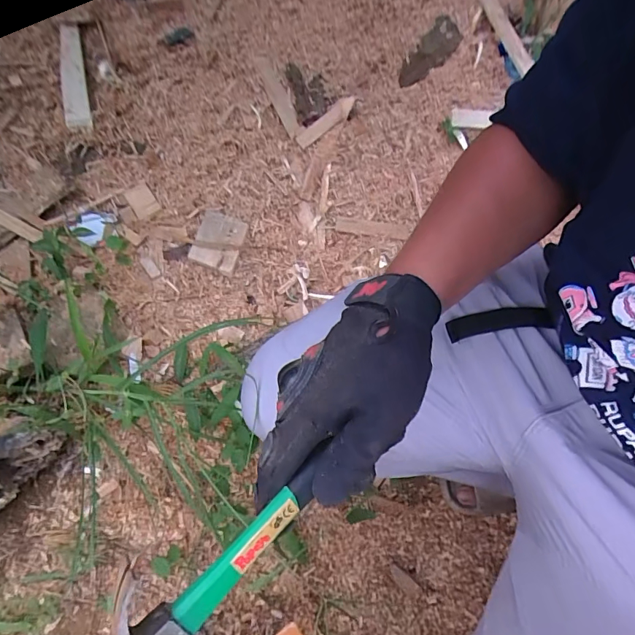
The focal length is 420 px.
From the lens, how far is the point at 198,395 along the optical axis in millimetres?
727

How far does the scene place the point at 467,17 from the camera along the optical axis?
1.00 metres

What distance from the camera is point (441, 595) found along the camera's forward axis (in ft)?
2.06

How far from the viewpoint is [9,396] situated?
649 mm

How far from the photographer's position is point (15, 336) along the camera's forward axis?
64.9 cm

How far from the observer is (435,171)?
94.2 cm

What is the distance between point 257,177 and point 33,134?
473 millimetres

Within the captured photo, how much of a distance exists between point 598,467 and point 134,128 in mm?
978

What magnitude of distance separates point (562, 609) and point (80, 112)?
3.434 feet

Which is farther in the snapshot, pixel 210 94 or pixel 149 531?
pixel 210 94

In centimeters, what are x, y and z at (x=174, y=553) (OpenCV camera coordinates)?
(-21.7, 36.0, 64.1)

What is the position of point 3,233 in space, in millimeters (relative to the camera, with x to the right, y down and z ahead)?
(-574, -153, 769)

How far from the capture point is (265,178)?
34.21 inches

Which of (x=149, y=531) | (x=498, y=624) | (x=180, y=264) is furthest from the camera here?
(x=180, y=264)

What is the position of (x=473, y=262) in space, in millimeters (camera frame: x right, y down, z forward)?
(119, -42, 327)

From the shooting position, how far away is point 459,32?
3.279 feet

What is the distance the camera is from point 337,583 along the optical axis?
0.64 meters

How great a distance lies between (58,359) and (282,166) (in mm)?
553

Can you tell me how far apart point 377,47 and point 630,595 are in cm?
107.4

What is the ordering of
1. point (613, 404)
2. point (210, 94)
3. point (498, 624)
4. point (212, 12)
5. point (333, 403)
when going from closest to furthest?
point (333, 403)
point (613, 404)
point (498, 624)
point (210, 94)
point (212, 12)

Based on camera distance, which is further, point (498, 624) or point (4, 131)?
point (4, 131)

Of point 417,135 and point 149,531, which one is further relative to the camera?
point 417,135

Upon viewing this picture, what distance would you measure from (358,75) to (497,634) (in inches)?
39.50
